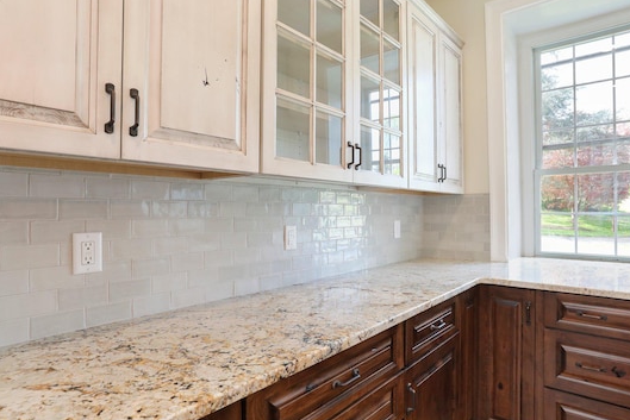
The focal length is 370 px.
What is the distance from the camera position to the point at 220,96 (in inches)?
43.6

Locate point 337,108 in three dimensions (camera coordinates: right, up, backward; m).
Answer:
(0.10, 0.41, -1.51)

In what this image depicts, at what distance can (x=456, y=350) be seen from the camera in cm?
173

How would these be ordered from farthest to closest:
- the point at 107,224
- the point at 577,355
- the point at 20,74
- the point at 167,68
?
the point at 577,355 → the point at 107,224 → the point at 167,68 → the point at 20,74

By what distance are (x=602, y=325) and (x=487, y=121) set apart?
4.65ft

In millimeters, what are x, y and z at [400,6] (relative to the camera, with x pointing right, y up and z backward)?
(447, 1054, -1903)

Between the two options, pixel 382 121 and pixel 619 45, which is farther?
pixel 619 45

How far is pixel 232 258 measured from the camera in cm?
151

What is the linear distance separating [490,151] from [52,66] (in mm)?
2353

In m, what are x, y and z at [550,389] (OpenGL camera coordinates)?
(1.12, -0.85, -1.70)

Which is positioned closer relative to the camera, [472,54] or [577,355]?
[577,355]

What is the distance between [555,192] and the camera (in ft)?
8.23

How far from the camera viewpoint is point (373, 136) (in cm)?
171

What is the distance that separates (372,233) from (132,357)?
1532 millimetres

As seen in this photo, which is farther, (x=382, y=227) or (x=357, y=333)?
(x=382, y=227)

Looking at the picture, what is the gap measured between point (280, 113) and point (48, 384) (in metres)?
0.94

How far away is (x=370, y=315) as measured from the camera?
1227mm

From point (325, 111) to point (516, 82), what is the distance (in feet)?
6.22

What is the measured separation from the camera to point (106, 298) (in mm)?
1179

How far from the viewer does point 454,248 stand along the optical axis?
8.40 ft

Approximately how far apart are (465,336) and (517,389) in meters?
0.38

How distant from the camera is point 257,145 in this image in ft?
3.97

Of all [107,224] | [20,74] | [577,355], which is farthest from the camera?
[577,355]
